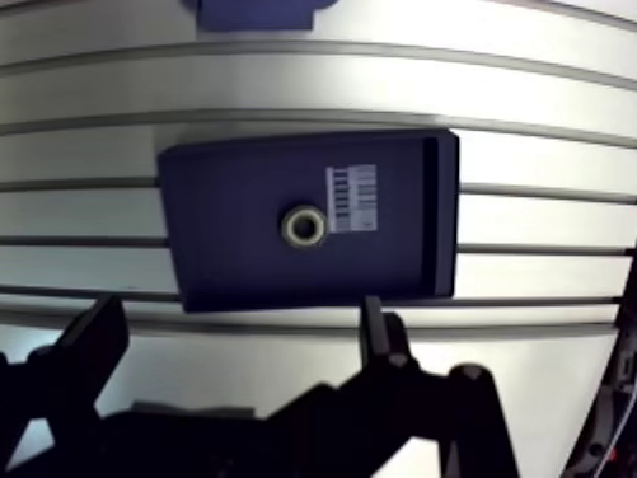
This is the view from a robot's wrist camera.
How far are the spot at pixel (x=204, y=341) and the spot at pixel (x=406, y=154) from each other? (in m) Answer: ~0.226 m
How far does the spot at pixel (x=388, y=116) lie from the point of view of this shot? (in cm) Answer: Close to 34.6 cm.
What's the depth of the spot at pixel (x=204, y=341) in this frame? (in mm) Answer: Its depth is about 403 mm.
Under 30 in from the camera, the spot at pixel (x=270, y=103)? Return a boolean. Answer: true
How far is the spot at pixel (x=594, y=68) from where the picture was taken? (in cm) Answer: 32.5 cm from the camera.
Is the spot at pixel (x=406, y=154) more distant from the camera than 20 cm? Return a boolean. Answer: true
